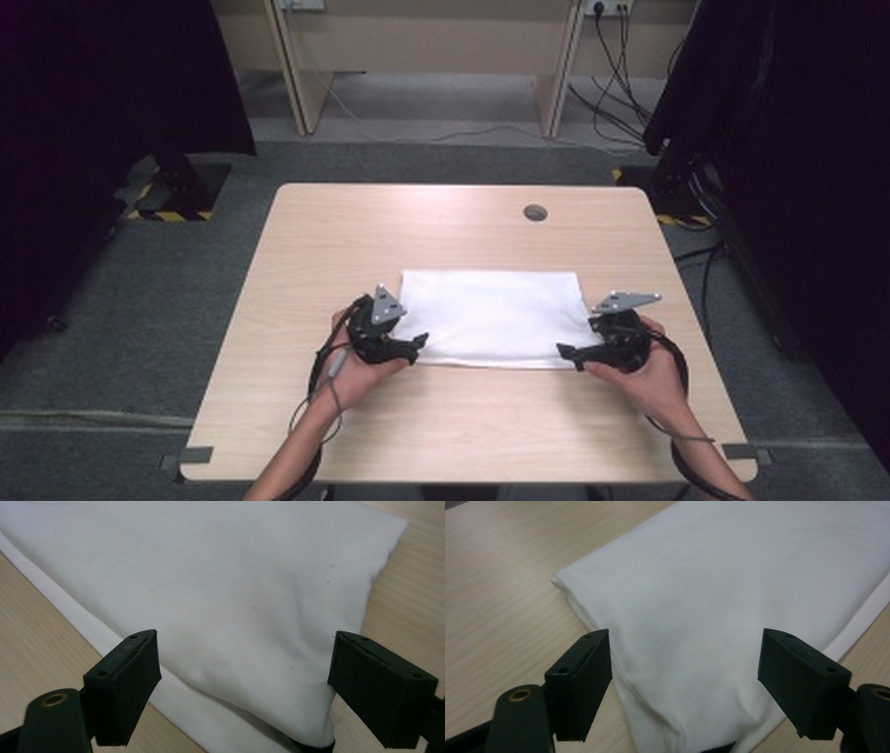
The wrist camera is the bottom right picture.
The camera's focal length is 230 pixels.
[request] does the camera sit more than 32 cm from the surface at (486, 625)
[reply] no
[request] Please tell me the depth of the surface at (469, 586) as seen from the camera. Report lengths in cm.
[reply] 21.6
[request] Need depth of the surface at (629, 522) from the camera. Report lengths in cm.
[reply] 25.7
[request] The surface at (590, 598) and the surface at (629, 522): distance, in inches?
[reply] 4.8
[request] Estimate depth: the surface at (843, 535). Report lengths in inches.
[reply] 8.3
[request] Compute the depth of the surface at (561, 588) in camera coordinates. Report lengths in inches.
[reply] 8.0
